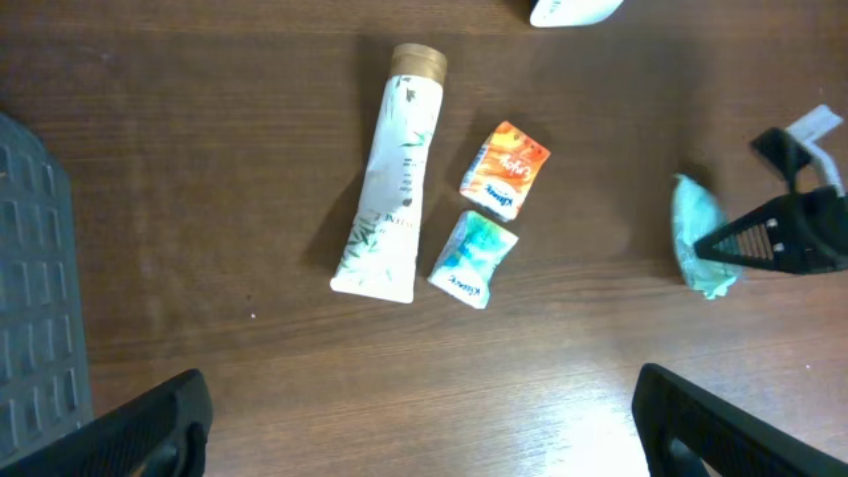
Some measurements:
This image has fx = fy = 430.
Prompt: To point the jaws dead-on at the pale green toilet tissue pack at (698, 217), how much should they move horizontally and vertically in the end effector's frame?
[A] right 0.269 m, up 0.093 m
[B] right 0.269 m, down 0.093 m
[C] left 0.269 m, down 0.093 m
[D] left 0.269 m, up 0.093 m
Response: B

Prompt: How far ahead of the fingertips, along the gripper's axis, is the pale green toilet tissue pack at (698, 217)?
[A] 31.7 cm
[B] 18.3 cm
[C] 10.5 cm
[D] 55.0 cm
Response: A

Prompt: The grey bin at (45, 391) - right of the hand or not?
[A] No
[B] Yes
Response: A

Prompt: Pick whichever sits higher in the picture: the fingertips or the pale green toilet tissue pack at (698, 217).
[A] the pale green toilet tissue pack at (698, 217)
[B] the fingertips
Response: A

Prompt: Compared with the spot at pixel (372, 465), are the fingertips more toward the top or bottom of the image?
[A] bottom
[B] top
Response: B

